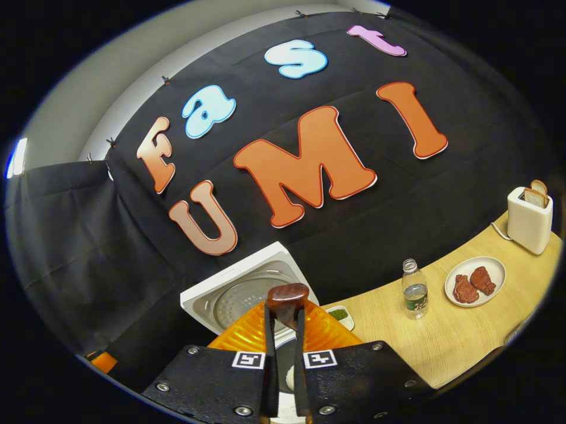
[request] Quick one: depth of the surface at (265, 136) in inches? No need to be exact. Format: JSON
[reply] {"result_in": 22}
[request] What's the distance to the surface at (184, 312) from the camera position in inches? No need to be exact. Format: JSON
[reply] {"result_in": 28}
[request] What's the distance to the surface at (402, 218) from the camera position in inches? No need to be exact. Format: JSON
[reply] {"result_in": 20}
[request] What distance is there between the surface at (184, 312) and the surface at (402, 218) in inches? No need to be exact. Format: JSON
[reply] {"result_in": 41}
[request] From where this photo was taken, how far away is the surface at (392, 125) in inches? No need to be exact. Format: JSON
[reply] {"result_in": 18}
